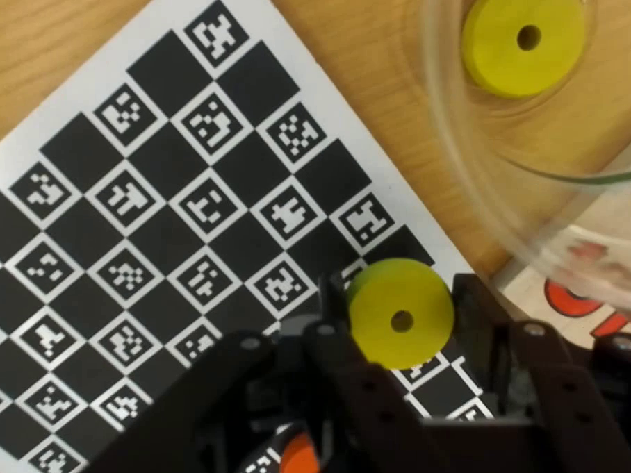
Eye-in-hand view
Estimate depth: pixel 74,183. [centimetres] 17.2
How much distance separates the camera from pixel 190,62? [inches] 6.4
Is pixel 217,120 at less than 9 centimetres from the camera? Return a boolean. false
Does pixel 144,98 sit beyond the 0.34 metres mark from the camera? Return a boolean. false
